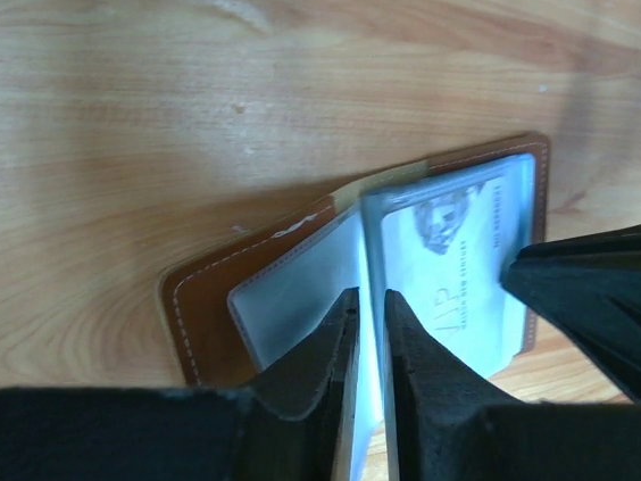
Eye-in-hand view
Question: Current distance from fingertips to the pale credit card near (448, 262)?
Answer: 1.5 inches

